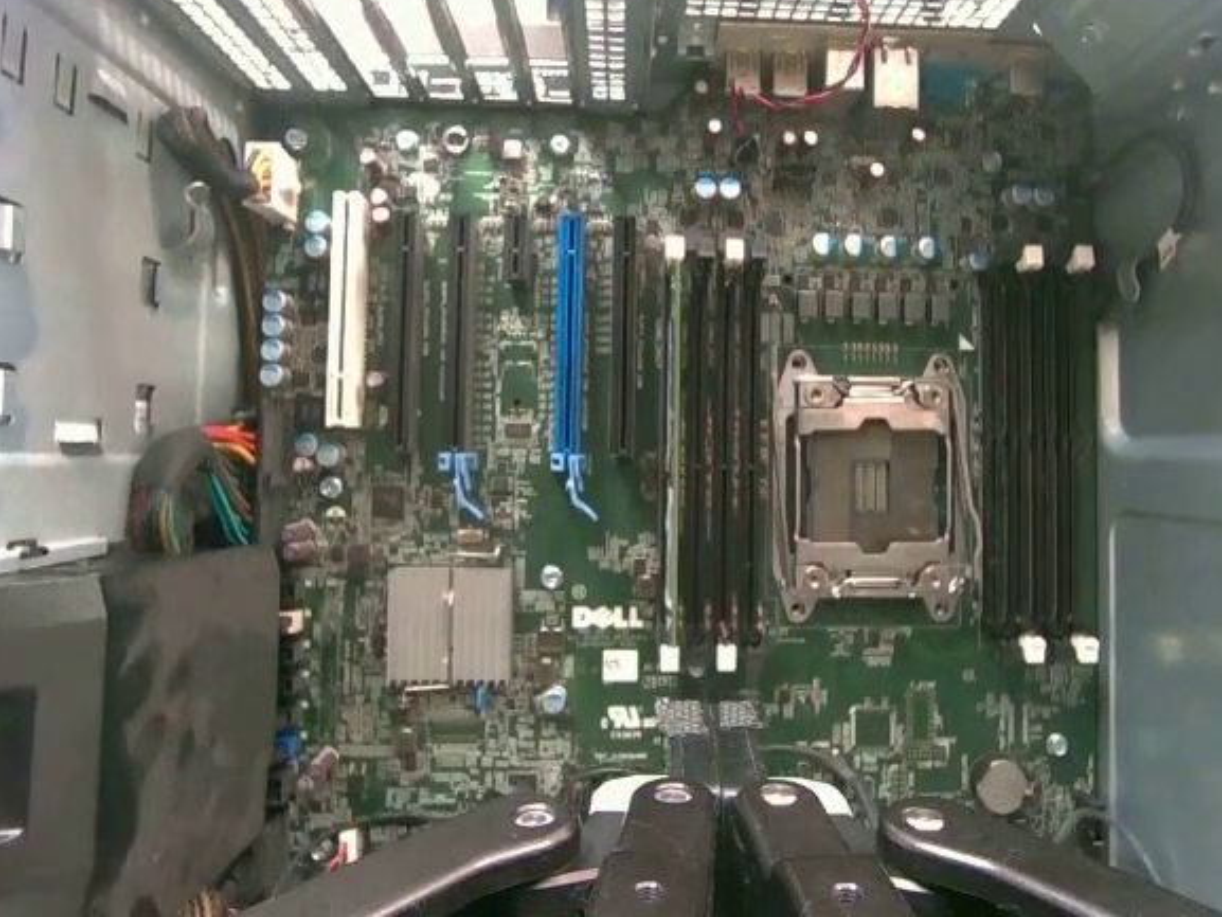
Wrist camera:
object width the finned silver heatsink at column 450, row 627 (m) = 0.044
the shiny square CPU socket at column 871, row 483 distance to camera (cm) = 32.0
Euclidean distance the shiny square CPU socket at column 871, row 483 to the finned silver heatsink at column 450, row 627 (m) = 0.166
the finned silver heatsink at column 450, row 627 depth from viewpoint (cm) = 30.3
